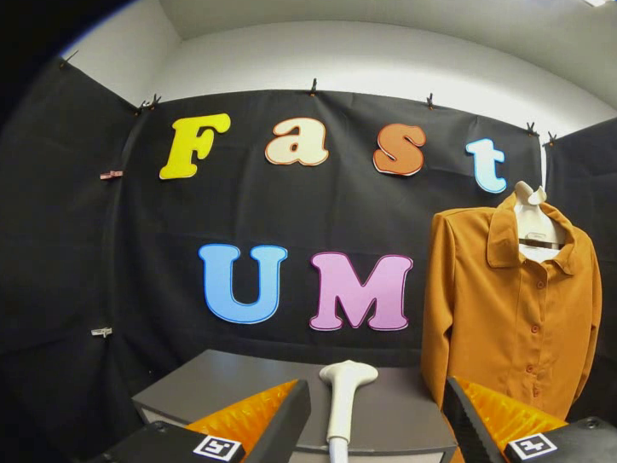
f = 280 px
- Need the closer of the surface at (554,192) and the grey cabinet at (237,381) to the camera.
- the grey cabinet at (237,381)
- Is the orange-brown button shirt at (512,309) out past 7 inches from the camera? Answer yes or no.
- yes
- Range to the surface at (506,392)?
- 13.9 inches
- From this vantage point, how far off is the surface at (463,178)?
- 40.3 inches
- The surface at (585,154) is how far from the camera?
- 29.5 inches
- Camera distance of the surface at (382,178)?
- 41.0 inches
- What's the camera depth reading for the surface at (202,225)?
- 40.1 inches
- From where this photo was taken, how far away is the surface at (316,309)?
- 38.2 inches
